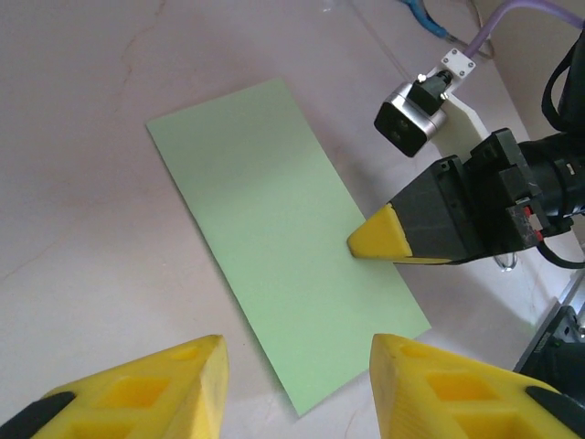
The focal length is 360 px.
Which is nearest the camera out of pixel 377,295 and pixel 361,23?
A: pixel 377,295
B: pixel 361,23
A
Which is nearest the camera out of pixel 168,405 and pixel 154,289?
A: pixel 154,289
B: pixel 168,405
B
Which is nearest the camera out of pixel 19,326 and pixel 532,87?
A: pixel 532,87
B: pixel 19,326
B
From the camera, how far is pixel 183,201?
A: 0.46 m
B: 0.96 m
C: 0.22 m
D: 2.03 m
C
